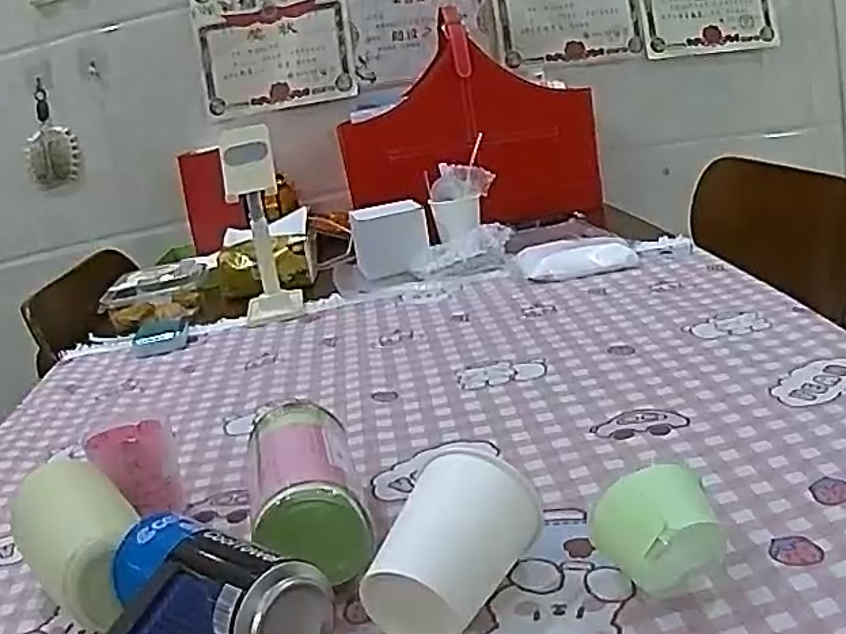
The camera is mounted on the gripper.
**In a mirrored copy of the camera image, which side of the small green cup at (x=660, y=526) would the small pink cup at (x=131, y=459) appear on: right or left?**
Right.

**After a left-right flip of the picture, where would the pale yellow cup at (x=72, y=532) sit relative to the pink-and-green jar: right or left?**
Right.

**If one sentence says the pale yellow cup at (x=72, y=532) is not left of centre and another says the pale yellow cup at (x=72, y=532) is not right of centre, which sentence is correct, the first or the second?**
The second.

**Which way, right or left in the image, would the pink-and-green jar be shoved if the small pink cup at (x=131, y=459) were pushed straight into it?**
Right.

